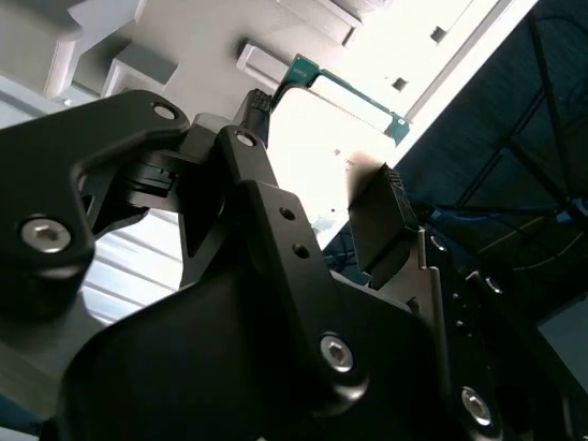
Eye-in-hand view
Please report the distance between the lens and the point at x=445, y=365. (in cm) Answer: 8.0 cm
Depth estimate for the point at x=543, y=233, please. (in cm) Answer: 142.0 cm
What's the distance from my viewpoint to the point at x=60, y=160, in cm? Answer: 7.6 cm
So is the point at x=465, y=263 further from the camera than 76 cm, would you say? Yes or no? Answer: yes
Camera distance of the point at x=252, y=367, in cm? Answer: 6.8 cm
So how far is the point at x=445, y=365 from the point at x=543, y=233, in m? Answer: 1.562 m
